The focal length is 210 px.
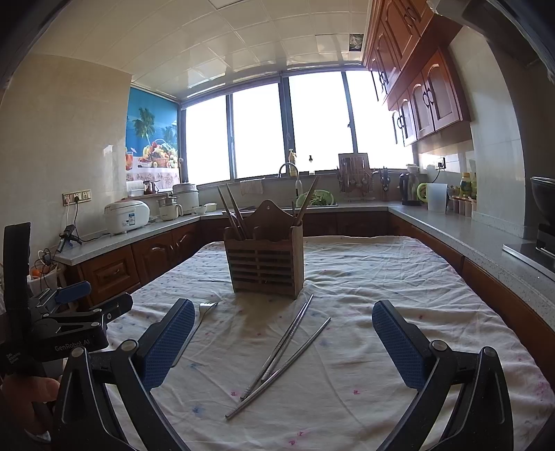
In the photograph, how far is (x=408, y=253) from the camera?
55.3 centimetres

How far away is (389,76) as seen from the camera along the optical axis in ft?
3.559

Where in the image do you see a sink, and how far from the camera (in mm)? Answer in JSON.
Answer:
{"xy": [343, 205], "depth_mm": 1433}

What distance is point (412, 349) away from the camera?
6.3 centimetres

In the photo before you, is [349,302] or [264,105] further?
[264,105]

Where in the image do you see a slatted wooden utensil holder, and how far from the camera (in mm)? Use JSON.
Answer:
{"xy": [265, 263], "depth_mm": 401}

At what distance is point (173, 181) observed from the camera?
2.199m

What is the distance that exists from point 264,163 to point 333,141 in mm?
756

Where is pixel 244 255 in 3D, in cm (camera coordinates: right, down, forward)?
(-7.4, 3.4, 41.3)

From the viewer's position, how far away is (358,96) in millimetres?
1756

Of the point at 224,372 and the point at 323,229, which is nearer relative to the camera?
the point at 224,372

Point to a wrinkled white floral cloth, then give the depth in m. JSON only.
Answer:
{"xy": [381, 277], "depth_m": 0.435}

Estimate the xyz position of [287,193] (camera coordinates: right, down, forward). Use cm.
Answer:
(4.7, -41.4, 195.9)

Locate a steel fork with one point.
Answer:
(194, 328)

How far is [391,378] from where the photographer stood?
0.585ft

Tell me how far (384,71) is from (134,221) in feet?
7.087

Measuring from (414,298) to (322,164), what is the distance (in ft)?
6.159

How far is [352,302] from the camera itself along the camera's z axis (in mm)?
359

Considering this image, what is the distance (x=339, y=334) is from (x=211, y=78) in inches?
102.62

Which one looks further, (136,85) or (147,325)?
(136,85)

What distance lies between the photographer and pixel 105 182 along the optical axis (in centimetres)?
122.1
